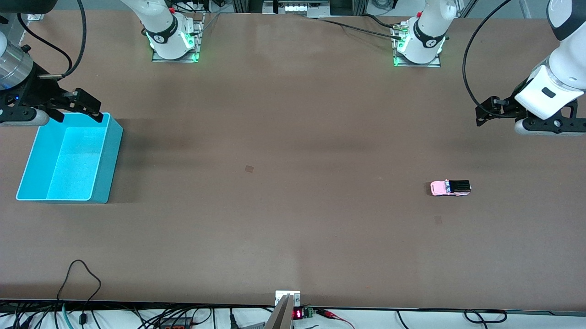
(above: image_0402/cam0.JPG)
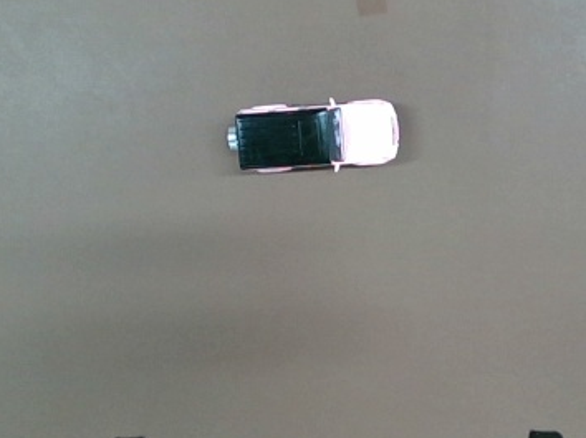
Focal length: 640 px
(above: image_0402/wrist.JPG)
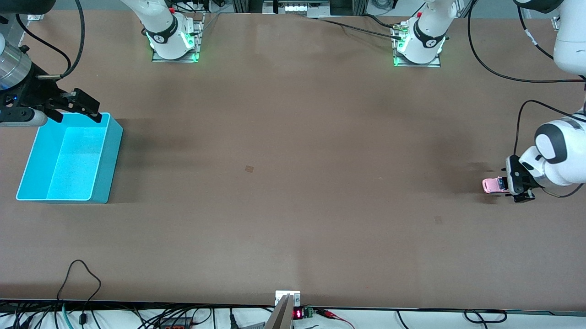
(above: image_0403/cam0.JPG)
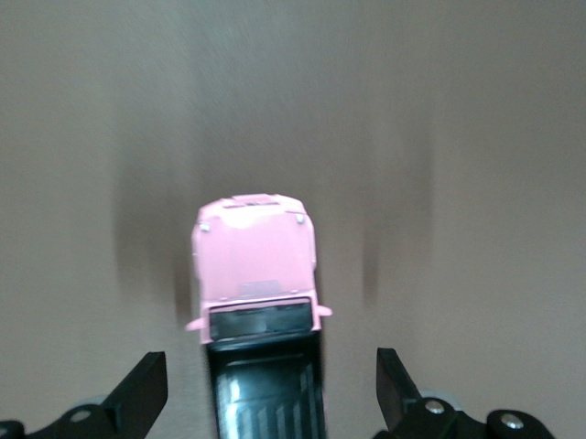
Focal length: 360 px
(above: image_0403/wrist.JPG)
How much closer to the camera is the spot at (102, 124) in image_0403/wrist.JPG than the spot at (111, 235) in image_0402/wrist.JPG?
41.5 cm
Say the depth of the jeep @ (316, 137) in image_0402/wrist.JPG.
~49.8 cm
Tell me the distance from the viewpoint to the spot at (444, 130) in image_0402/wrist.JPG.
~51.5 cm
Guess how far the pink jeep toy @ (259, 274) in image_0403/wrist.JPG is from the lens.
~13.6 cm
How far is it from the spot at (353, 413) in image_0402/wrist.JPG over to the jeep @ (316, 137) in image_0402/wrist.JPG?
~24.6 cm
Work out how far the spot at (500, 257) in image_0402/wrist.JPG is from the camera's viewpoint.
~52.2 cm
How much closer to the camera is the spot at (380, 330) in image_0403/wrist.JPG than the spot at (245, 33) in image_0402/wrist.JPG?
34.6 cm
